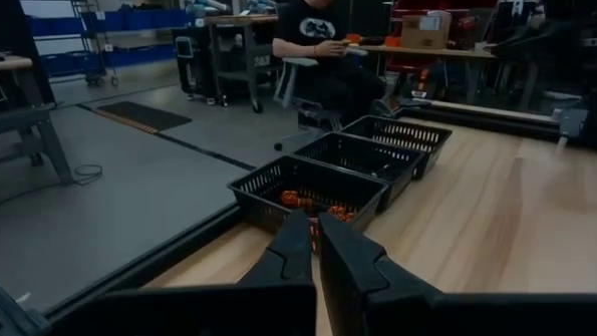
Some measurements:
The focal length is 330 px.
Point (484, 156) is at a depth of 54.5 centimeters.
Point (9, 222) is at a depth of 169.2 centimeters.
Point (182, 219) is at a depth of 170.6 centimeters.
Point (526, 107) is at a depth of 204.9 centimeters.
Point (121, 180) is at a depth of 212.3 centimeters.
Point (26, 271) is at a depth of 136.6 centimeters.
